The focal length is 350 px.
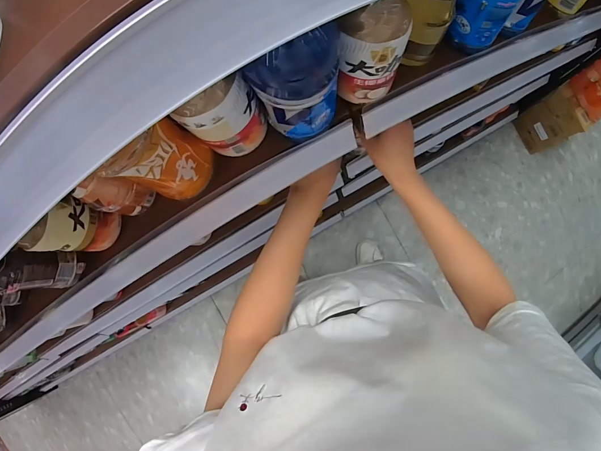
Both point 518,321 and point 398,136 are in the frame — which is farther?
point 398,136

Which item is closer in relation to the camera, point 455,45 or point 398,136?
point 455,45

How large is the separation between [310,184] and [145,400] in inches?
58.52

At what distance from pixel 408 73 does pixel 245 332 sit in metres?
0.345

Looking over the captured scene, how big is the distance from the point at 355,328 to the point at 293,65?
0.272m

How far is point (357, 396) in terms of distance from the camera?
249 millimetres

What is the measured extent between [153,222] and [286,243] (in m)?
0.166

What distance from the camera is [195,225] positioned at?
395 mm

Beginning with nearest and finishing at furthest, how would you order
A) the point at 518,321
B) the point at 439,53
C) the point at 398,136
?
the point at 518,321
the point at 439,53
the point at 398,136

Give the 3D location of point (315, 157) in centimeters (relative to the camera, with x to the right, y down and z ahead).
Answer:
(1.6, -7.3, 37.3)

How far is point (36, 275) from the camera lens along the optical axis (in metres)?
0.281

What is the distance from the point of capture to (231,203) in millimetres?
391

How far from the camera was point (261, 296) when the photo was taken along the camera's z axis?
41.6 cm

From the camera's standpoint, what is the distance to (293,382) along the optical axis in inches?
10.93

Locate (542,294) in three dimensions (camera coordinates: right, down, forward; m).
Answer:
(1.093, 0.293, 1.274)

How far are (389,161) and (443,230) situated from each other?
0.110 meters

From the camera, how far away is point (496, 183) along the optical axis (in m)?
1.313

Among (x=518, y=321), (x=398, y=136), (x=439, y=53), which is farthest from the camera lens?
(x=398, y=136)

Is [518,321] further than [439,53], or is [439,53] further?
[439,53]

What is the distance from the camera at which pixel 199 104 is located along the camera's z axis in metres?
0.232

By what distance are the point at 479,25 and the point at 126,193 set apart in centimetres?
40.0

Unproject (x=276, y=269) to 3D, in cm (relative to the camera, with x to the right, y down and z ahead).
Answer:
(-3.0, 5.4, 42.9)

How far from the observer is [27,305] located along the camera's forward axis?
14.50 inches
